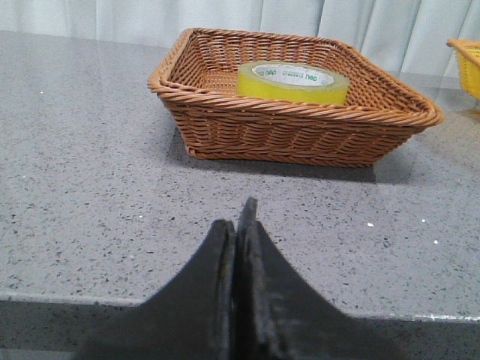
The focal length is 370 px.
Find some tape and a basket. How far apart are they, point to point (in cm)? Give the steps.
Tape: at (265, 85), depth ~ 32.7 cm
Basket: at (222, 124), depth ~ 28.8 cm
Gap in the image plane ~ 5.3 cm
Depth gap = 32.7 - 28.8 = 3.9 cm
Straight-line distance = sqrt(gap in the image plane**2 + depth gap**2) = sqrt(5.3**2 + 3.9**2) = 6.6 cm
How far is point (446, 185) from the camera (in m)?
0.330
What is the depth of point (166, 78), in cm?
29.6
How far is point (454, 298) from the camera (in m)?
0.208
